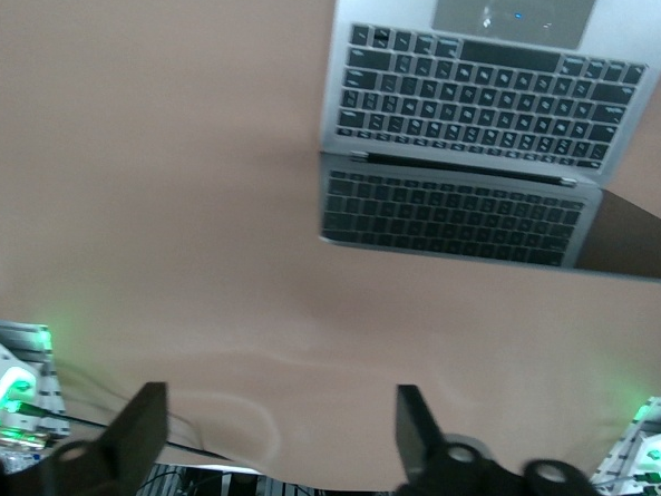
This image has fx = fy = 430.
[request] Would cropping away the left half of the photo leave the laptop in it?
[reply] yes
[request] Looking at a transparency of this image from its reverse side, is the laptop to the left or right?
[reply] left
